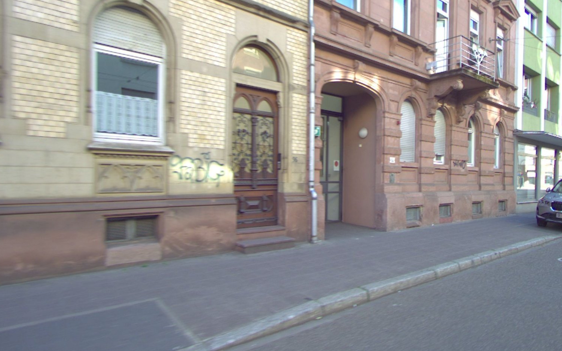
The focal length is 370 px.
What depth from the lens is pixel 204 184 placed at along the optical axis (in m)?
6.70

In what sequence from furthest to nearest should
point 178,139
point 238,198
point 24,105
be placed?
point 238,198 → point 178,139 → point 24,105

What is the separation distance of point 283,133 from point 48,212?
14.2ft

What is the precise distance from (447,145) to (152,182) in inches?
384

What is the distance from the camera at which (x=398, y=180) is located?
401 inches

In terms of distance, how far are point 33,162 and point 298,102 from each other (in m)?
4.81

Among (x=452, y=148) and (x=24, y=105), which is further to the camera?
(x=452, y=148)

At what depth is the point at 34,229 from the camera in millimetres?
5131

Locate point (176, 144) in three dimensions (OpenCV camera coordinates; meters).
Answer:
(-1.76, -0.50, 6.37)

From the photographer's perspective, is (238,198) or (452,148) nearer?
(238,198)

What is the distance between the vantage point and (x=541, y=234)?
9.41 meters

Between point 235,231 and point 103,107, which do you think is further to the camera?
point 235,231

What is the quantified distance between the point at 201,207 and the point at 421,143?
7.32m

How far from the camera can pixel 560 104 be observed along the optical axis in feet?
61.4

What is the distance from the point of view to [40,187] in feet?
17.3

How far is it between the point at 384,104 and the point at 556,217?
21.3 ft

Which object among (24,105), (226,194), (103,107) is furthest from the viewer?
(226,194)

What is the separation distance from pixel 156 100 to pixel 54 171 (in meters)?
1.93

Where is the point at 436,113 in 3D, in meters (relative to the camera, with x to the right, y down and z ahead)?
(5.08, -1.95, 11.82)

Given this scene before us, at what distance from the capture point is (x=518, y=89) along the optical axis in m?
15.2

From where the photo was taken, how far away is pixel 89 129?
18.4 feet

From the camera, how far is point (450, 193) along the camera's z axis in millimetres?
11695

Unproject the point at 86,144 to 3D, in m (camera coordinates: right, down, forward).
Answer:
(-2.81, -0.43, 5.58)
